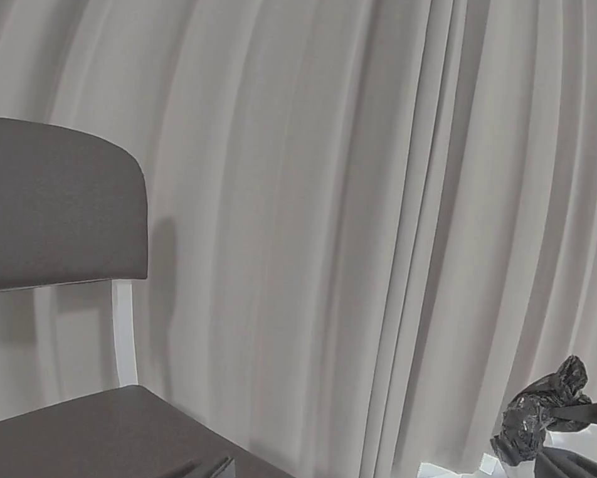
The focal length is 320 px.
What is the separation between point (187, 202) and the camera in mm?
580

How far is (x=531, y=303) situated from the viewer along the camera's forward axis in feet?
2.65

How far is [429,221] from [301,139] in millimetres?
309

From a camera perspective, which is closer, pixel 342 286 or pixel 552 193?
pixel 342 286

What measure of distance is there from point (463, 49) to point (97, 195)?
0.85 m

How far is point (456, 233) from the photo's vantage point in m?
0.71

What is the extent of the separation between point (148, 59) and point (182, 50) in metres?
0.08

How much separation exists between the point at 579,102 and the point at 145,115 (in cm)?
118.1

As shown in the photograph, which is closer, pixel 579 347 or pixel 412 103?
pixel 412 103

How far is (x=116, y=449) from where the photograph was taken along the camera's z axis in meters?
0.31

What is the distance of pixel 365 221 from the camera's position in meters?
0.66

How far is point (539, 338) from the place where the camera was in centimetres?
78.2

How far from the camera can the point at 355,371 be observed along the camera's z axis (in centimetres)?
63.7

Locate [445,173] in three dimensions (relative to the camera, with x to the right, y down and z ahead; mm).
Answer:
(346, -168, 730)

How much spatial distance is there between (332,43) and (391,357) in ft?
2.15

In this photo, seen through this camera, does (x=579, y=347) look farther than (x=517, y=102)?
Yes

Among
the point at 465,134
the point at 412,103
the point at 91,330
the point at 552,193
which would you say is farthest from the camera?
the point at 552,193

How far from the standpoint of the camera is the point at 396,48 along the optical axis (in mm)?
633

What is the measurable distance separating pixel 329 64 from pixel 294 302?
457mm

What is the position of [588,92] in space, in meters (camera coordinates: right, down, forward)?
(0.977, -0.582, 0.830)

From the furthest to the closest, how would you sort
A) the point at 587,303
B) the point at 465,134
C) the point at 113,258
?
the point at 587,303 → the point at 465,134 → the point at 113,258

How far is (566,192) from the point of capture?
30.71 inches

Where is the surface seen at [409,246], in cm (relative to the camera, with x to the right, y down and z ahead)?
(22.4, 1.1, 63.4)
